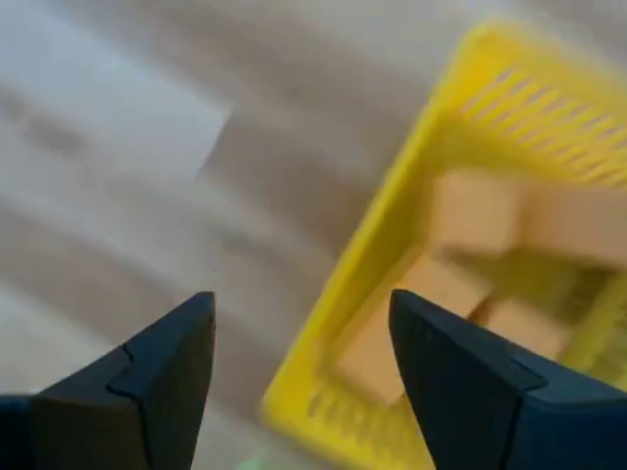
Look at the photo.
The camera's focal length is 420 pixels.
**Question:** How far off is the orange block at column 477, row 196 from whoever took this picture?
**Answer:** 0.166 m.

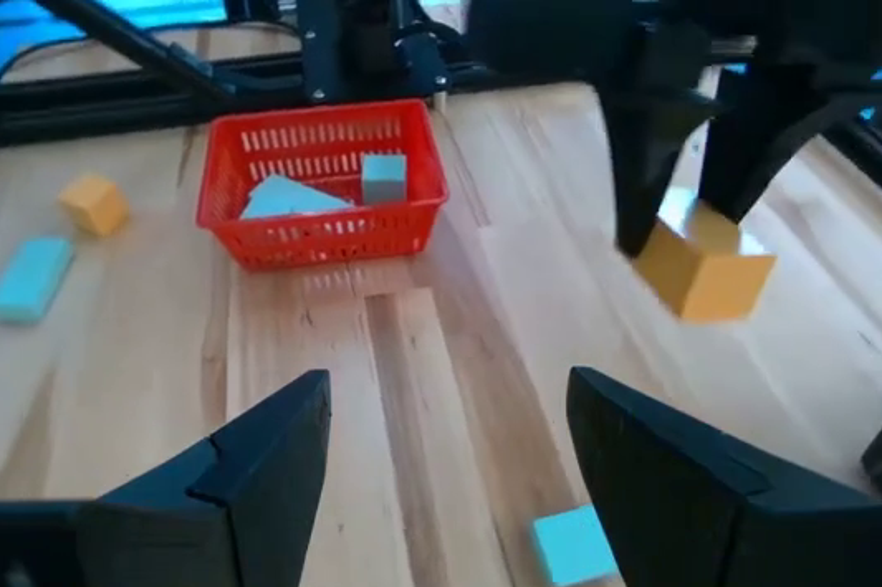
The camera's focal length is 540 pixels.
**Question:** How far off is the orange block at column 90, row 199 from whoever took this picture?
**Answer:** 0.376 m.

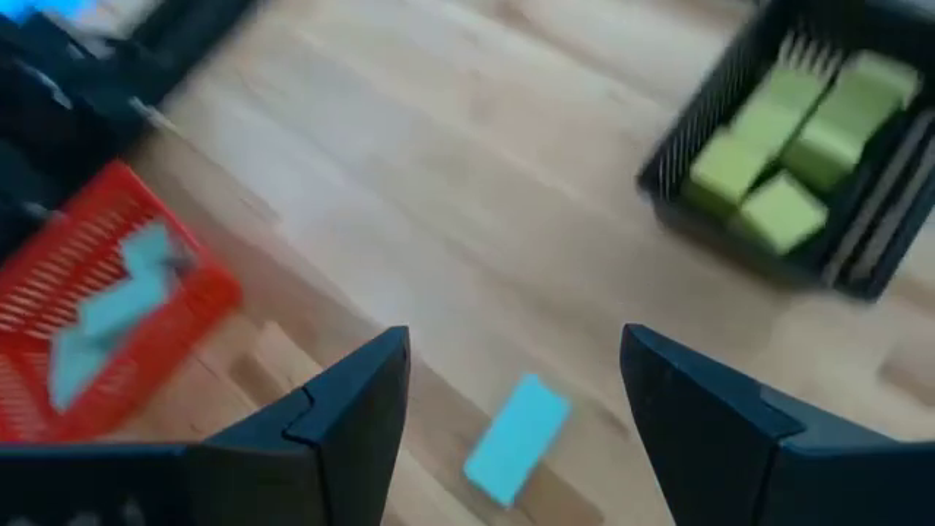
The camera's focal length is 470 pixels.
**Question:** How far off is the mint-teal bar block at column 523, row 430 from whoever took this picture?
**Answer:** 0.248 m.

